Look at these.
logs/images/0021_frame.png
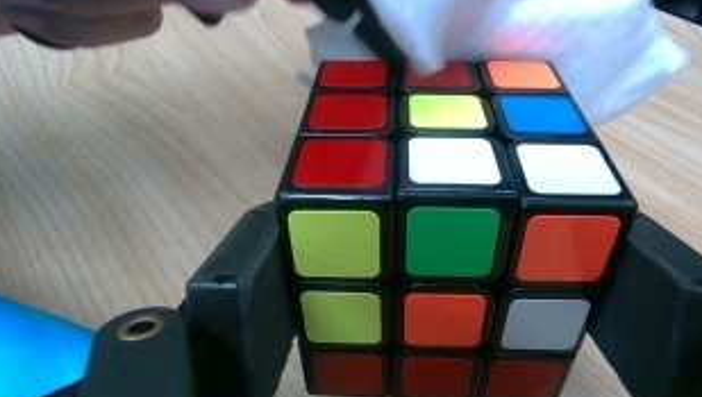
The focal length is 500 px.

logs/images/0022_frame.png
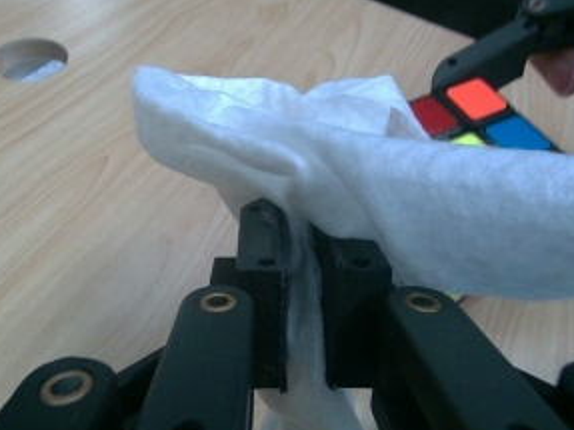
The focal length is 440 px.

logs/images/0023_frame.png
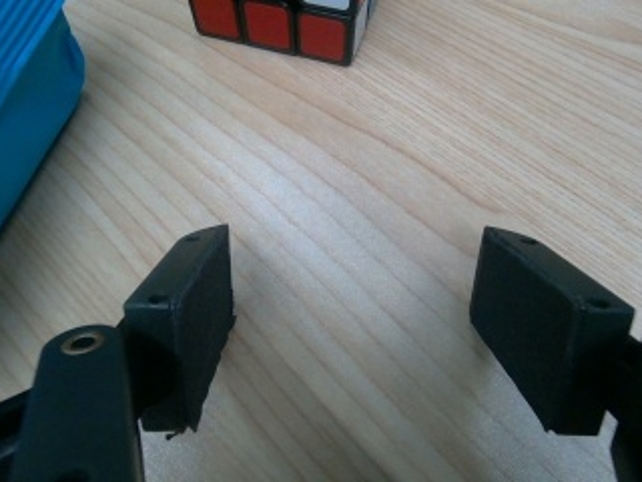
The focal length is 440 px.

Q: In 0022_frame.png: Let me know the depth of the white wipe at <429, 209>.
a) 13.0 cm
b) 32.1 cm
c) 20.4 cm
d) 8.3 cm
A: d
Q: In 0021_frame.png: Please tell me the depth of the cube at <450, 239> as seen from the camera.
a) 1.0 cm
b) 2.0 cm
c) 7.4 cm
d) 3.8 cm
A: c
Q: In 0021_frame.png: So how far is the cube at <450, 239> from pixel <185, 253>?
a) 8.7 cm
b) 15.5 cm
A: b
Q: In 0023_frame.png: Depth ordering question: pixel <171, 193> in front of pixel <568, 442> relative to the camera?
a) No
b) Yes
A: a
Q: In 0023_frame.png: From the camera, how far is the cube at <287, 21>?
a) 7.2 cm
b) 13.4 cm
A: b
